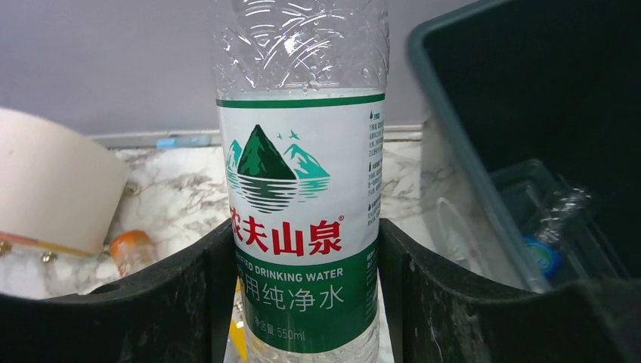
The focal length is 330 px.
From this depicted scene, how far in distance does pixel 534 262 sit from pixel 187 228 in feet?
1.86

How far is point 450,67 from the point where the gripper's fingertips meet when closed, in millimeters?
208

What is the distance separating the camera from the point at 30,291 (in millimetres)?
613

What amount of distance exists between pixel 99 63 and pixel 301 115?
22.56 inches

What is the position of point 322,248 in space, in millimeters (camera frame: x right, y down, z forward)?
(0, 21, 105)

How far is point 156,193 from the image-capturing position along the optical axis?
25.47 inches

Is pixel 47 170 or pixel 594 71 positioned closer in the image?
pixel 594 71

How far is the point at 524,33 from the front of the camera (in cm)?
27.2

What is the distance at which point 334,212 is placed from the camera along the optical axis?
103mm

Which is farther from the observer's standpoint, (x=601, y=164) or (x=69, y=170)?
(x=69, y=170)

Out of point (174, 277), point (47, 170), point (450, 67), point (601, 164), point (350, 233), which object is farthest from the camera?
point (47, 170)

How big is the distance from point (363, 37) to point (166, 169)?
25.88 inches

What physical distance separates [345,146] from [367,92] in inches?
0.69

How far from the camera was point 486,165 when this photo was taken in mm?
502

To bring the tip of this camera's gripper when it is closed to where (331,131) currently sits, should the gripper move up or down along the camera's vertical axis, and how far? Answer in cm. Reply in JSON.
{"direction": "up", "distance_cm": 3.4}

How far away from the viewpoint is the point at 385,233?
124 millimetres

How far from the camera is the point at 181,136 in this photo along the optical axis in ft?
2.26

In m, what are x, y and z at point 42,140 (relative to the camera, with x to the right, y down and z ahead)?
(-0.398, -0.062, 0.460)

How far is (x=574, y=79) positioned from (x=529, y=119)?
6.6cm

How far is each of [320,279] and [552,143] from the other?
0.51 m

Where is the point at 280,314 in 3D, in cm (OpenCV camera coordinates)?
(-1.5, 4.5, 11.3)

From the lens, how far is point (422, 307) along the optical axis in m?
0.08

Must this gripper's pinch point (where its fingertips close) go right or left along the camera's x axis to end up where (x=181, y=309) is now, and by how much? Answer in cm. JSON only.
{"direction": "left", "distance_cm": 2.9}

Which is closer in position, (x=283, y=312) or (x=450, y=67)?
(x=283, y=312)

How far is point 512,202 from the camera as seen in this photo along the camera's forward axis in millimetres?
509

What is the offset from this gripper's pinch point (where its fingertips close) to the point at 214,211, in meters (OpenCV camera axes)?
(-0.195, 0.033, 0.460)

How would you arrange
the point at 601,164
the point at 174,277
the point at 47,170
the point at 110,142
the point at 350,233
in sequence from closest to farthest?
1. the point at 174,277
2. the point at 350,233
3. the point at 601,164
4. the point at 47,170
5. the point at 110,142
